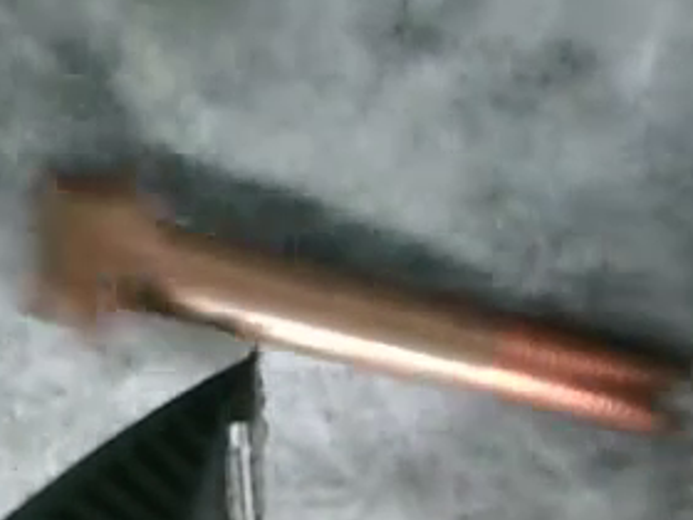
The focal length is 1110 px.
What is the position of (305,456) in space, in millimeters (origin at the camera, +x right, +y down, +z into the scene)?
(-5, 22, 126)

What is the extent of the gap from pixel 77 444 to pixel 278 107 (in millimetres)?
47

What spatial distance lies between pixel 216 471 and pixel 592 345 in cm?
4.1

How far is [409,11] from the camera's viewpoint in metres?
0.103

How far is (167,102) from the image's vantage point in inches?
4.23

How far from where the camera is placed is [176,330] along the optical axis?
11.8 cm

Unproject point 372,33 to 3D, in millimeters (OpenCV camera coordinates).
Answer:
(2, -21, 104)

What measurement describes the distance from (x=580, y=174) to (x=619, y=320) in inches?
0.67

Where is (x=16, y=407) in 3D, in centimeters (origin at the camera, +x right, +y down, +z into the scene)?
(-3.7, 1.6, 12.3)

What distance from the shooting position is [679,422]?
119 mm

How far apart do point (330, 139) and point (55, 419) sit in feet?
0.150

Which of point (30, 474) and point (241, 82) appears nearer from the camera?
point (241, 82)

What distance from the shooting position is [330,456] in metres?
0.126

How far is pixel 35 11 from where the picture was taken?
0.340ft

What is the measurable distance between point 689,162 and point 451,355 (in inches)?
1.21

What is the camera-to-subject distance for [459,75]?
0.347 feet

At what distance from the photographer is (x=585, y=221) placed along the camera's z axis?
112mm

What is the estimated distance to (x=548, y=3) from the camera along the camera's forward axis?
0.337 feet
